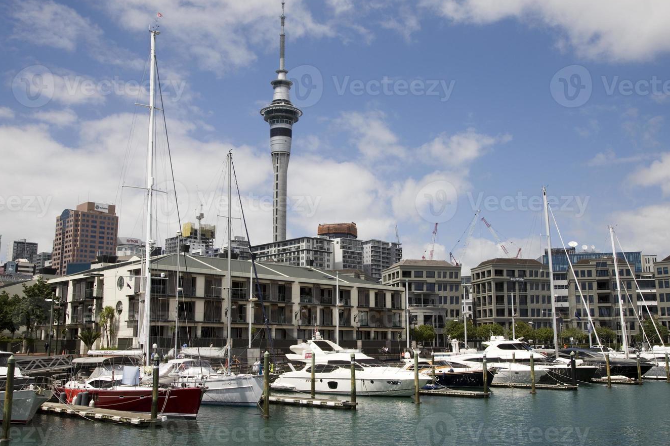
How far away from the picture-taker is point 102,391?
38.8 meters

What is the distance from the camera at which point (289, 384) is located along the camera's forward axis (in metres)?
52.1

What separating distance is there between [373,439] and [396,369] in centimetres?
1848

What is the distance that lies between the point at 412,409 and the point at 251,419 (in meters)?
12.1

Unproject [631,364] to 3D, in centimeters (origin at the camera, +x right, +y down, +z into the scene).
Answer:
(3049, 1454, 6439)

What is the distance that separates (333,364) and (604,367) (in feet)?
103

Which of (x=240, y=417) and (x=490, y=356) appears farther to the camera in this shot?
(x=490, y=356)

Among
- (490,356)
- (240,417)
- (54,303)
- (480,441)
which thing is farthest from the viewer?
(54,303)

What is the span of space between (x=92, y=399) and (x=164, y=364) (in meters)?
6.32

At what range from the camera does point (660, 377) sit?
6877 centimetres

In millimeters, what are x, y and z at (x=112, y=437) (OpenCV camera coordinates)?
(-11679, 11259, 33034)

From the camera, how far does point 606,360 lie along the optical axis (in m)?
61.8

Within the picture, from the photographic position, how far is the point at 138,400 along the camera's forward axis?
123ft

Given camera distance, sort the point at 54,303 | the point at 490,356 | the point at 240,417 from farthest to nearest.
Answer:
the point at 54,303 → the point at 490,356 → the point at 240,417

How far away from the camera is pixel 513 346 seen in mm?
62511

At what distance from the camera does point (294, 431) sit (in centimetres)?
3557

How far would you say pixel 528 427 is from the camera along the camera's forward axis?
3747cm

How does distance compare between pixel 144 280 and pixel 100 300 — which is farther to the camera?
pixel 100 300

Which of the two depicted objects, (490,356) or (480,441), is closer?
(480,441)

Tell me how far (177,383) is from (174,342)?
33.9 m

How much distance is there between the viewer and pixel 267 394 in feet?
128

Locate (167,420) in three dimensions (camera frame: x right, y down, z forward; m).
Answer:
(-9.87, 11.66, 37.00)

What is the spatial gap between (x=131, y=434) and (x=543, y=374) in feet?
133
